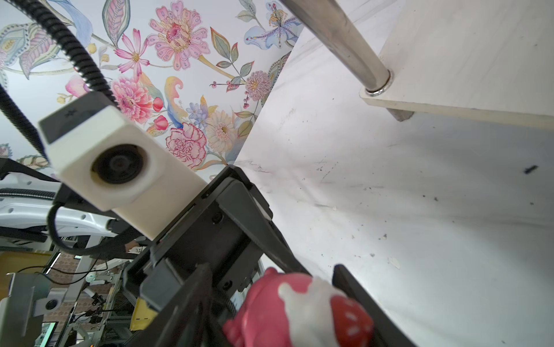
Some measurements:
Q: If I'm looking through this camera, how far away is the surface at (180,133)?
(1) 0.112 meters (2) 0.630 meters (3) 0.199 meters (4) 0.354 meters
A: 2
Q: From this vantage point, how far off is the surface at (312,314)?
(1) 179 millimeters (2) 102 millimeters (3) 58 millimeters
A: 3
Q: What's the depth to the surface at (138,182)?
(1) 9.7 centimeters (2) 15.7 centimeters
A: 1
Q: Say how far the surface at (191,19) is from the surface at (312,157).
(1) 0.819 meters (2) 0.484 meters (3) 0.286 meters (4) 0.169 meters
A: 2
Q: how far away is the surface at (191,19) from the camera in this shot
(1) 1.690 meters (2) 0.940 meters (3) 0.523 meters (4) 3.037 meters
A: 3
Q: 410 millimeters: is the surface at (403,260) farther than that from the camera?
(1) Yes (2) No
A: 2
